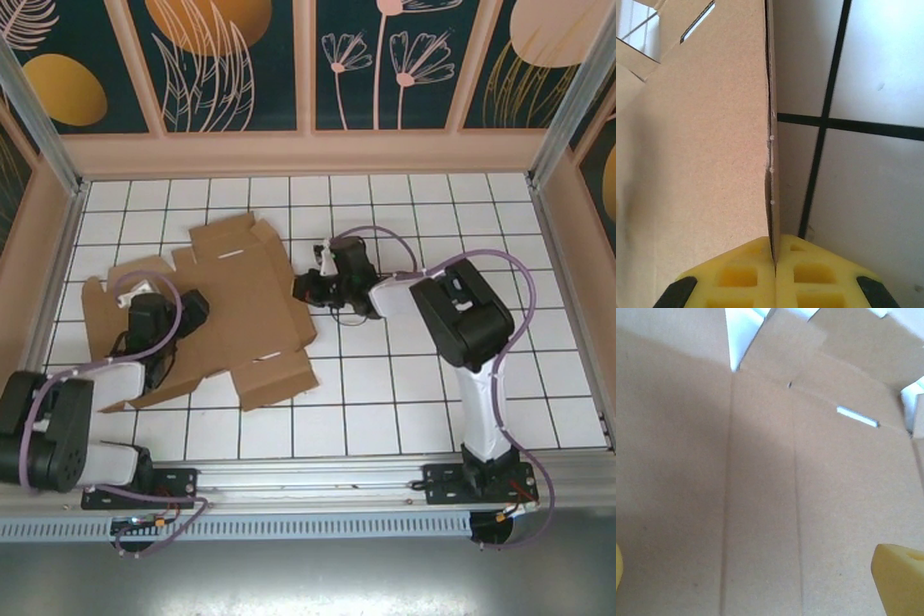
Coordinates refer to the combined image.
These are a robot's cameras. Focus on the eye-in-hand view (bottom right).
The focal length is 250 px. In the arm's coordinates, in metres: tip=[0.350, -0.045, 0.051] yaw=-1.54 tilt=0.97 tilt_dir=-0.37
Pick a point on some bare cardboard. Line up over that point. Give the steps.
Bare cardboard: pixel (796, 468)
Where the gripper would land: (704, 560)
Offset right in the image ≈ 0.064 m
Offset up in the image ≈ 0.062 m
Image right, in the arm's axes = (cos(yaw), sin(yaw)) = (cos(-1.54), sin(-1.54)) = (0.031, -1.000)
Image up, in the arm's axes = (-sin(yaw), cos(yaw)) = (1.000, 0.031)
Move = offset right × image right + offset up × image up = 0.064 × (0.031, -1.000) + 0.062 × (1.000, 0.031) = (0.064, -0.062) m
Target = tip + move = (0.350, -0.045) + (0.064, -0.062) = (0.414, -0.107) m
Length of the move = √(0.064² + (-0.062)²) = 0.089 m
Lined up before moving (within 0.02 m)? 0.089 ≥ 0.02, so no
